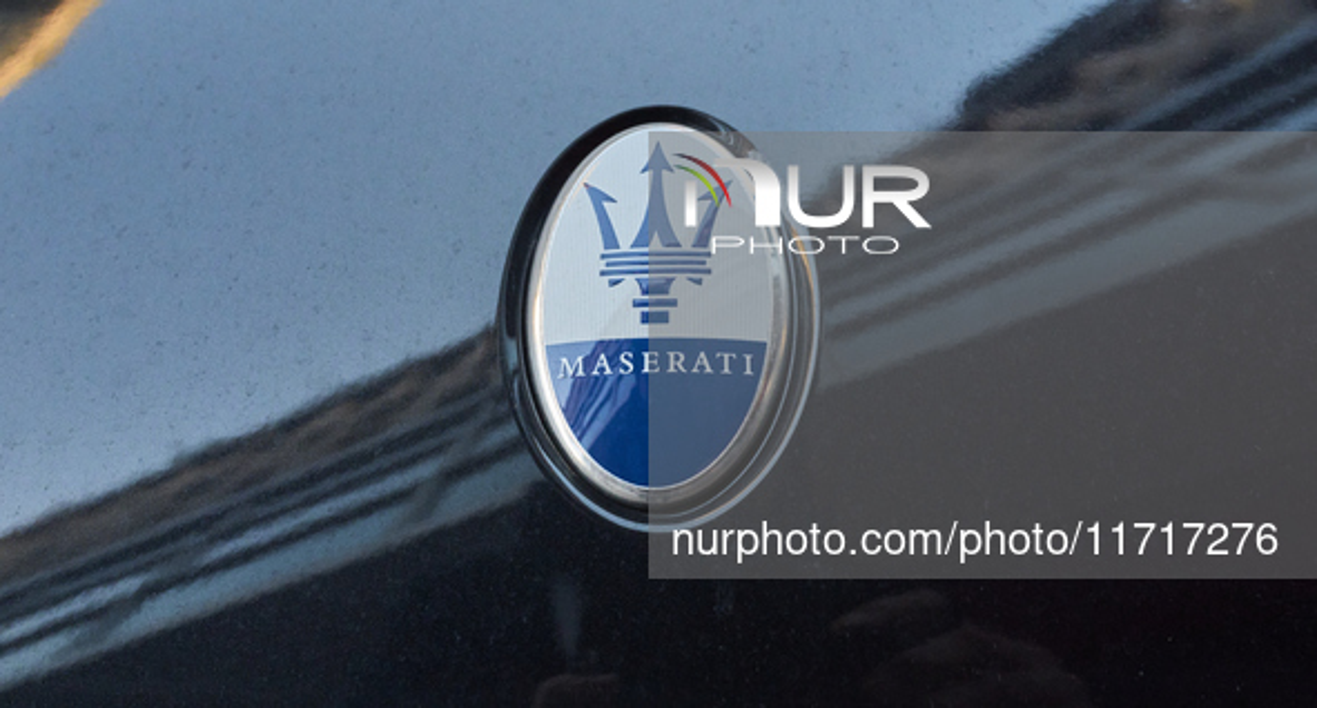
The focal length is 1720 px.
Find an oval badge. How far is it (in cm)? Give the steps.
Location: (656, 321)
Endpoints: (651, 112), (665, 526)
Size in pixels = √((665 − 651)² + (526 − 112)²) = 414 px
Physical size ≈ 8.0 cm
Depth = focal length × physical size ÷ size in pixels = 1720 × 8.0 ÷ 414 = 33.2 cm
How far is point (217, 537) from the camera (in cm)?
34.2
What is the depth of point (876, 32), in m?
0.338
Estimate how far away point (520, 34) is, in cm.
34.6
